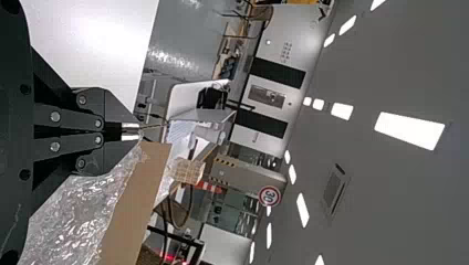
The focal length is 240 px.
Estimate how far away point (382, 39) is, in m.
4.334
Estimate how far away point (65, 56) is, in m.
0.333
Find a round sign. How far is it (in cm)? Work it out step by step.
Location: (269, 194)
Edges: (259, 195), (280, 195)
Size in the image = 280 - 259 = 21 px
True size ≈ 43.6 cm
Distance = focal length * true size / size in the image = 240 * 43.6 / 21 = 498.3 cm
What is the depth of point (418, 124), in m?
2.517
